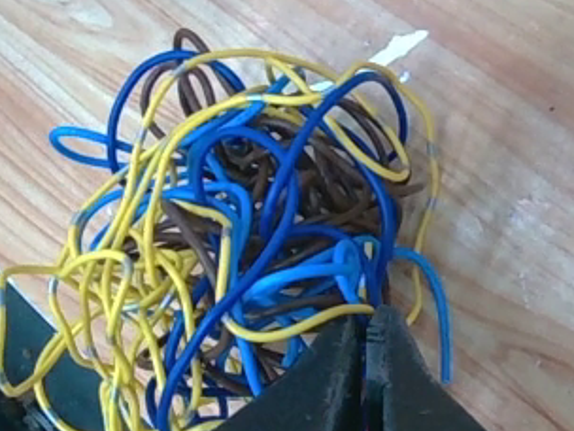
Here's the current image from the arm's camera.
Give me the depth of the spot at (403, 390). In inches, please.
About 3.9 in from the camera.
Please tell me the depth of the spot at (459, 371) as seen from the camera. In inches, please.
Roughly 7.0 in.
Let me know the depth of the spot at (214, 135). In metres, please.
Looks like 0.148 m.
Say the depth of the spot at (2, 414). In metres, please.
Approximately 0.263 m.
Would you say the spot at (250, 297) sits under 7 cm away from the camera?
no
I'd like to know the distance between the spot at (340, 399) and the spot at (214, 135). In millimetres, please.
About 64 mm, straight-line.
